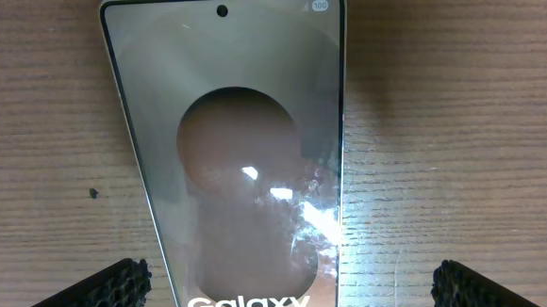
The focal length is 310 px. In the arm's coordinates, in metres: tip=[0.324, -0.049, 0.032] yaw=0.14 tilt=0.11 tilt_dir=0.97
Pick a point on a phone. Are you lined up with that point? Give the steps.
Phone: at (227, 65)
Where the gripper would land: (284, 221)
Offset right in the image ≈ -0.019 m
Offset up in the image ≈ 0.061 m
Image right, in the arm's axes = (cos(yaw), sin(yaw)) = (cos(0.14), sin(0.14)) = (0.990, 0.140)
Image up, in the arm's axes = (-sin(yaw), cos(yaw)) = (-0.140, 0.990)
Move = offset right × image right + offset up × image up = -0.019 × (0.990, 0.140) + 0.061 × (-0.140, 0.990) = (-0.027, 0.058) m
New position = tip + move = (0.324, -0.049) + (-0.027, 0.058) = (0.297, 0.009) m
Distance to move = √((-0.027)² + 0.058²) = 0.064 m
Lined up (within 0.02 m)? 0.064 ≥ 0.02, so no
